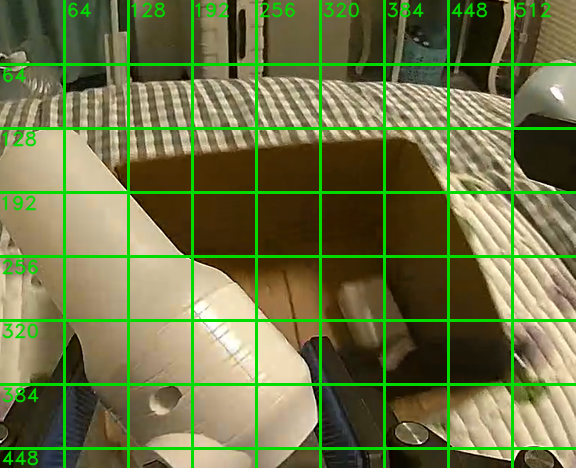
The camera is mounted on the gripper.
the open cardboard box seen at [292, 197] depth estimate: 30.3 centimeters
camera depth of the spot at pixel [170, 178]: 26.5 centimeters
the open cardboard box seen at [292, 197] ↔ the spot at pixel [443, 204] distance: 9.9 centimeters
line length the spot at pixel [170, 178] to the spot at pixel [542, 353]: 29.6 centimeters
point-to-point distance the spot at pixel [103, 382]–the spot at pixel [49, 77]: 157.7 centimeters
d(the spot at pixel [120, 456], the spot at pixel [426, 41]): 217.5 centimeters
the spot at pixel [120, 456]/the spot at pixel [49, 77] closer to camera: the spot at pixel [120, 456]
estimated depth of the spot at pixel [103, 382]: 8.0 centimeters
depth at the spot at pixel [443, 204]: 27.1 centimeters
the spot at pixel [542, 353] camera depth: 30.0 centimeters
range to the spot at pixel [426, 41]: 197.2 centimeters
